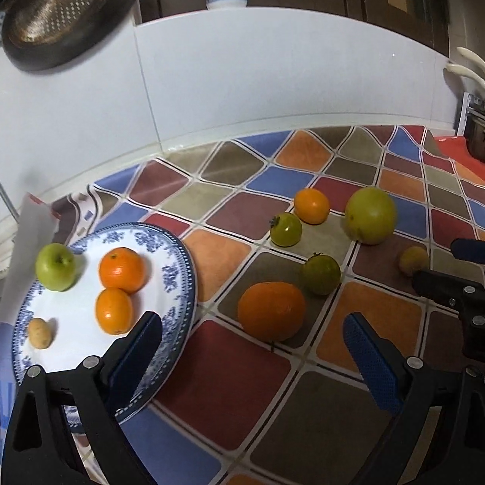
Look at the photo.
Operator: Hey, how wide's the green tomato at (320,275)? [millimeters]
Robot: 29 mm
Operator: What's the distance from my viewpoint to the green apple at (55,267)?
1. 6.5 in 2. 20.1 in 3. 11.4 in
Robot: 1. 6.5 in
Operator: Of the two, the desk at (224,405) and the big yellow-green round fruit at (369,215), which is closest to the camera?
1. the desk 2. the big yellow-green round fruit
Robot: 1. the desk
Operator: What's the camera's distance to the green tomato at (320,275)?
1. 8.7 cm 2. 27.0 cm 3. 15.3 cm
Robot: 3. 15.3 cm
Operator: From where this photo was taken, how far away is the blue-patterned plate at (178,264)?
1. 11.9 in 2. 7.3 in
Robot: 2. 7.3 in
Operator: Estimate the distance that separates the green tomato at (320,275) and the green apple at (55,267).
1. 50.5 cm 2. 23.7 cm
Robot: 2. 23.7 cm
